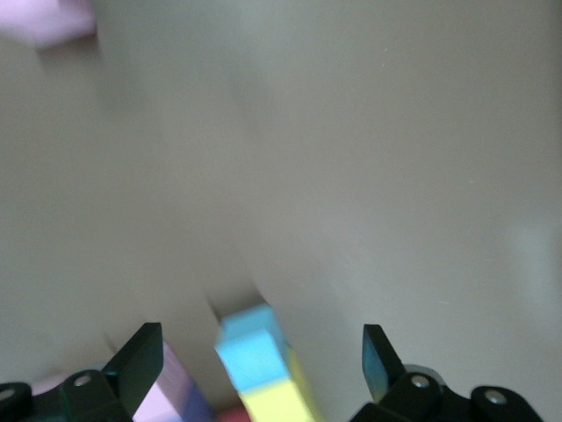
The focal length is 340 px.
Input: The gripper needs to line up with the pink block at (44, 24); what side-to-side move does that take, in inches?
Output: Left by 8.1 inches
Input: Looking down the gripper's axis, how far ahead of the tips is the pink block at (44, 24), in inches?
Output: 6.3 inches
Input: teleop check: sideways distance from claw to the light blue block at (250, 346), in inches?
Output: Left by 1.0 inches
Input: In the direction the gripper is pointing, how far off is the light blue block at (250, 346), in inches?
Output: 7.1 inches
